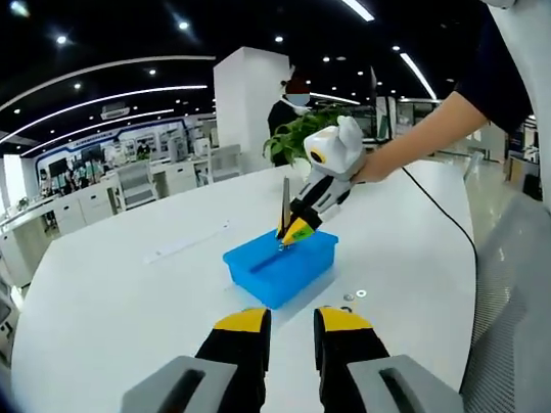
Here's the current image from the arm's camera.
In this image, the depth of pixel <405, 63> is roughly 3.35 m.
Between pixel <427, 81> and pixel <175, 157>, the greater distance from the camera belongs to pixel <427, 81>.
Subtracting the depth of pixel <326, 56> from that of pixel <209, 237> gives -3.07 m.
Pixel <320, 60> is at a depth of 3.78 m.
